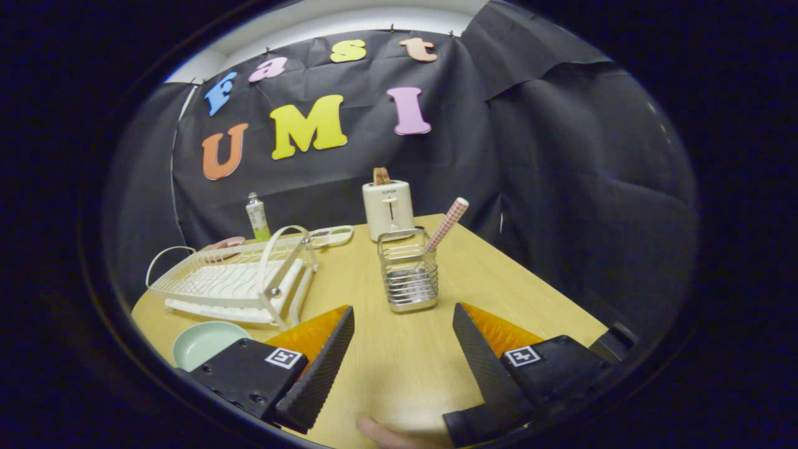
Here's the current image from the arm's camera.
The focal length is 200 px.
[INFO] the cream toaster @ <388, 209> measured width: 5 in
[INFO] the spoon @ <446, 225> camera distance: 8 in
[INFO] spatial distance the wooden desk @ <511, 280> to the small bottle @ <257, 217>: 28 in
